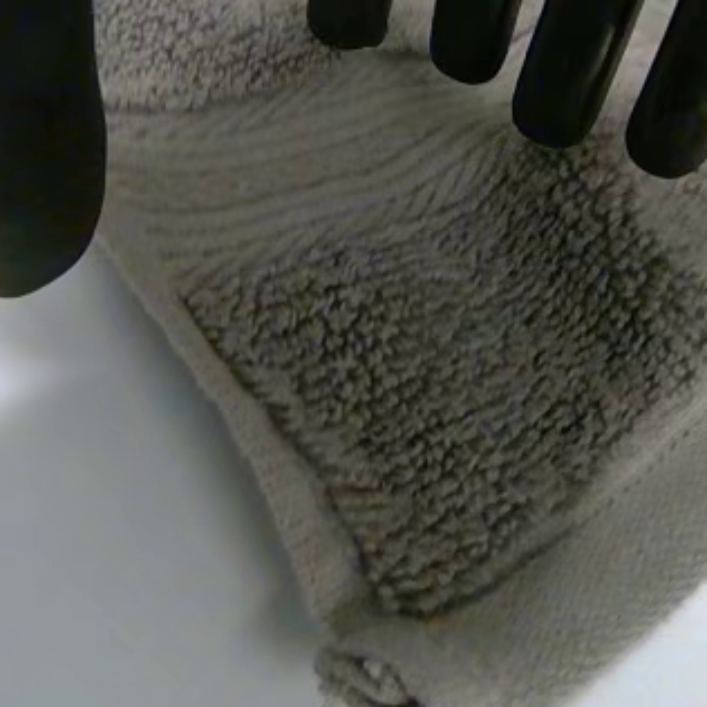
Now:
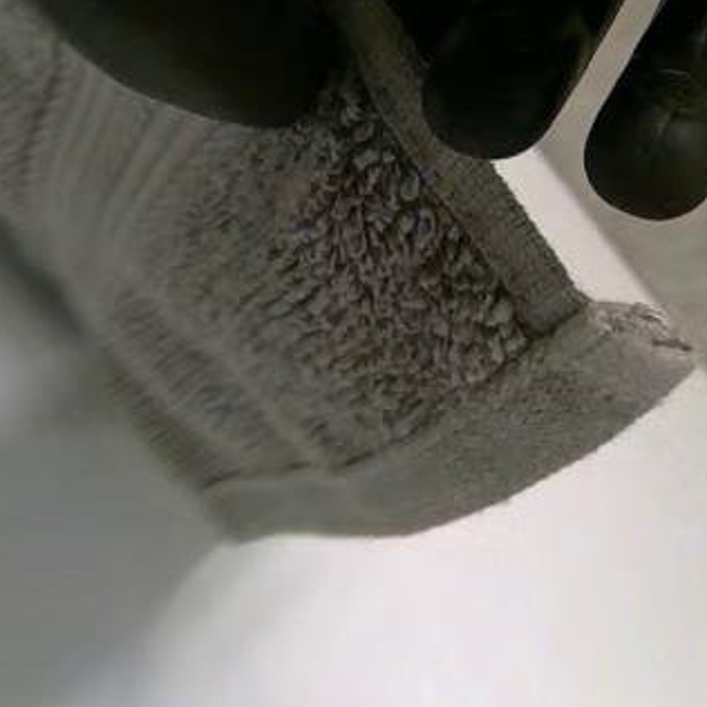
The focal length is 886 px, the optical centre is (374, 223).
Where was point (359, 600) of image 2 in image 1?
out of view
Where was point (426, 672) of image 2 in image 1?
out of view
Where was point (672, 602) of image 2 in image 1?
out of view
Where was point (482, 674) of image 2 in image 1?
out of view
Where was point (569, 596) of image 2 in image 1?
out of view
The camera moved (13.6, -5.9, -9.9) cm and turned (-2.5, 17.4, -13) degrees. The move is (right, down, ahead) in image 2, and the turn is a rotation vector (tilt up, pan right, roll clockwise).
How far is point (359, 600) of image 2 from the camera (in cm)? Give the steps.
Same point in image 1: out of view, so can't triangulate
Estimated depth ≈ 35.4 cm
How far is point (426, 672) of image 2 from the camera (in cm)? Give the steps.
Same point in image 1: out of view, so can't triangulate
Estimated depth ≈ 35.7 cm
